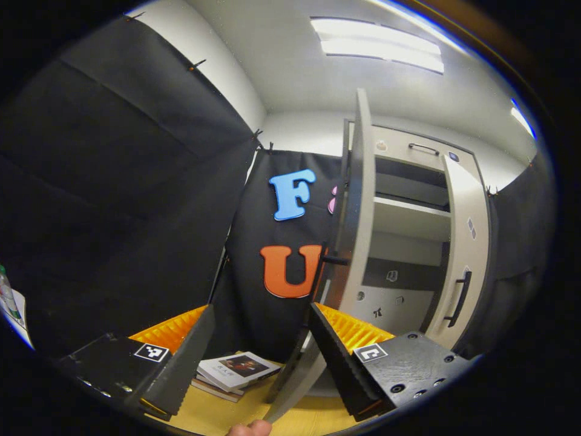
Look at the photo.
From where the picture was taken, point (348, 165) is about 0.488 m away.
The camera sees point (210, 107) at a depth of 0.733 m.
Between point (264, 97) and point (284, 197), the one more in the foreground is point (284, 197).
Of the pair point (287, 122) and point (204, 201), the one farther out is point (287, 122).
